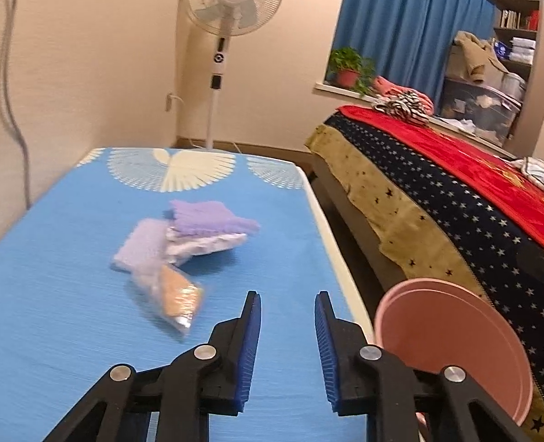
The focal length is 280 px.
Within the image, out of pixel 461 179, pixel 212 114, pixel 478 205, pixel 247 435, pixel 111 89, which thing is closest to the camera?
pixel 247 435

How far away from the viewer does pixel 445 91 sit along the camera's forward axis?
2035mm

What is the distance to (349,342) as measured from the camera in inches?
3.16

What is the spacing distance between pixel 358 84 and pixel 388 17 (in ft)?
2.903

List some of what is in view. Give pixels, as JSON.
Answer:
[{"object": "ribbed blue mat", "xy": [38, 297]}]

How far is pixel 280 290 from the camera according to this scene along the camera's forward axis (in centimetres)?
28.8

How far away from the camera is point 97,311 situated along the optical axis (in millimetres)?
220

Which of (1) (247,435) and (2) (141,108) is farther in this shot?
(2) (141,108)

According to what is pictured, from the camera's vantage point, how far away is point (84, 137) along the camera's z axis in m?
0.486

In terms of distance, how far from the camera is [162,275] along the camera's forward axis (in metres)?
0.241

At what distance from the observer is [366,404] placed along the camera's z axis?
0.194ft

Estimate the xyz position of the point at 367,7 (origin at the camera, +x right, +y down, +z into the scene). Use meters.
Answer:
(0.731, -1.739, 1.693)

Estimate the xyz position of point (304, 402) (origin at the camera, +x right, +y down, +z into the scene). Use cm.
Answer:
(2.3, 13.7, 18.0)

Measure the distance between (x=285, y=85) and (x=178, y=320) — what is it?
148.8 centimetres

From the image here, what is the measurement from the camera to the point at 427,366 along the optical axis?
0.374 m

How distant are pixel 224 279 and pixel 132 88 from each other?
72.2cm

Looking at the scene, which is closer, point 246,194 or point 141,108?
point 246,194

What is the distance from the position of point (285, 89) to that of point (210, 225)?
54.85 inches
